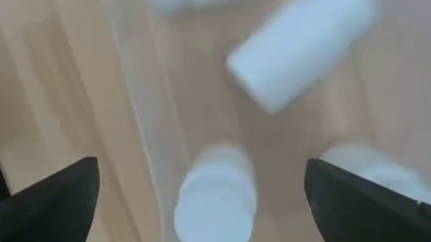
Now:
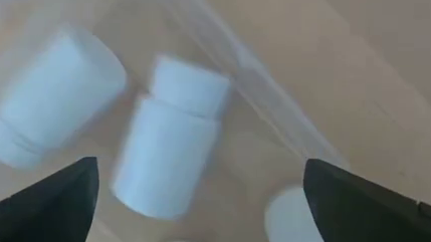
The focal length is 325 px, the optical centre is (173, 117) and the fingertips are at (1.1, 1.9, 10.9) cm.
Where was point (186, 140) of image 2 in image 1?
[316, 50]
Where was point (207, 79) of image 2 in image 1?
[359, 10]
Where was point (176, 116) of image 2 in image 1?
[320, 26]
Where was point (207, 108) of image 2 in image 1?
[345, 34]
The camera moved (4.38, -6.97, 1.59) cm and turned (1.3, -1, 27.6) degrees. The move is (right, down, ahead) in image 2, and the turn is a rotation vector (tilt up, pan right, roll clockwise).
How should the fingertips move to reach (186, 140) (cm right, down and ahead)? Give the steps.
Same point in image 1: (316, 50)
Lens distortion: small
With the camera's turn undone = (316, 50) rotated by (-1.3, 1, -27.6) degrees = (276, -3)
Shift in y = -3 - 140 = -143 px
Pixels from centre = -3 - 117 = -120 px
Depth = (focal length × move down - pixels from centre × move ahead) / shift = (325 × (-6.97) - (-120) × 1.59) / (-143) = (-2265.25 - (-190.8)) / (-143) = -2074.45 / (-143) = 14.5 cm
Right of the camera = (x - centre x) × depth / focal length = (186 - 173) × 14.5 / 325 = 0.6 cm
Down from the camera = (y - centre y) × depth / focal length = (140 - 117) × 14.5 / 325 = 1.0 cm
Offset = (right, down, depth) - fingertips = (0.6, 1.0, 14.5) - (1.1, 1.9, 10.9) = (-0.5, -0.9, 3.6) cm
Between the fingers? no
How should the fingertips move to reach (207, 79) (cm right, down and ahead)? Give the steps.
Same point in image 1: (359, 10)
Lens distortion: small
With the camera's turn undone = (359, 10) rotated by (-1.3, 1, -27.6) degrees = (295, -58)
Shift in y = -58 - 79 = -137 px
Pixels from centre = -58 - 117 = -175 px
Depth = (focal length × move down - pixels from centre × move ahead) / shift = (325 × (-6.97) - (-175) × 1.59) / (-137) = (-2265.25 - (-278.25)) / (-137) = -1987 / (-137) = 14.5 cm
Right of the camera = (x - centre x) × depth / focal length = (207 - 173) × 14.5 / 325 = 1.5 cm
Down from the camera = (y - centre y) × depth / focal length = (79 - 117) × 14.5 / 325 = -1.7 cm
Offset = (right, down, depth) - fingertips = (1.5, -1.7, 14.5) - (1.1, 1.9, 10.9) = (0.4, -3.6, 3.6) cm
Between the fingers? no
